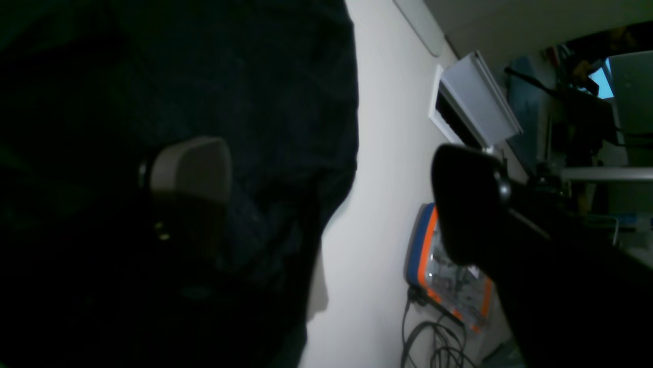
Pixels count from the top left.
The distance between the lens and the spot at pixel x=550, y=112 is 85.2 centimeters.
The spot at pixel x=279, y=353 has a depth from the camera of 21.1 centimeters.
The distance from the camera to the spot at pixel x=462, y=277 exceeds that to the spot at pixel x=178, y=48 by 16.7 centimeters.
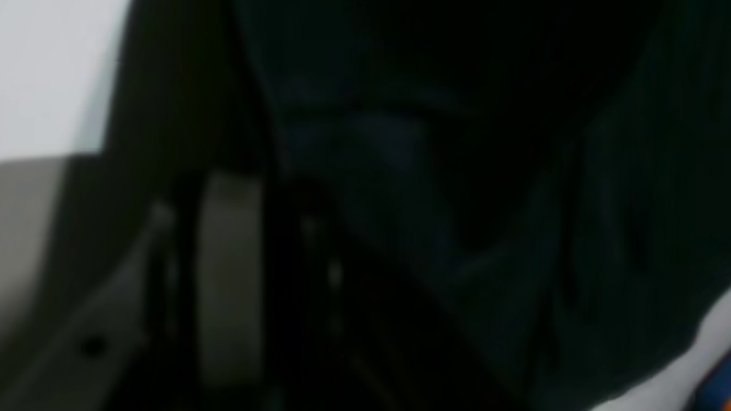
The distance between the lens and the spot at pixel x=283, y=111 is 14.4 centimeters.
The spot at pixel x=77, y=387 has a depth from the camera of 6.9 centimeters.
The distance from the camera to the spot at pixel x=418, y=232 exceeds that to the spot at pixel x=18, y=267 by 5.4 centimeters.
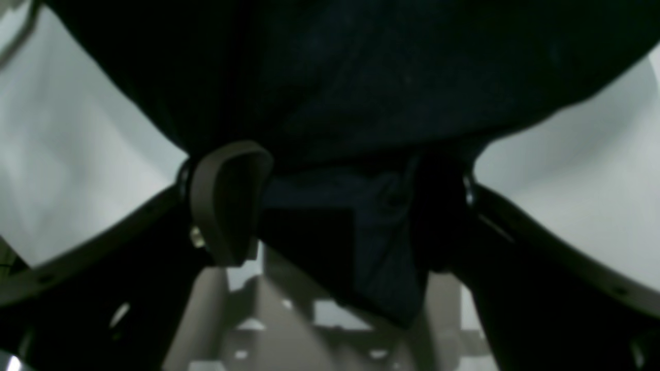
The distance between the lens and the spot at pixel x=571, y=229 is 13.0 centimeters.
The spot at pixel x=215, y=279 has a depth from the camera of 12.9 centimeters.
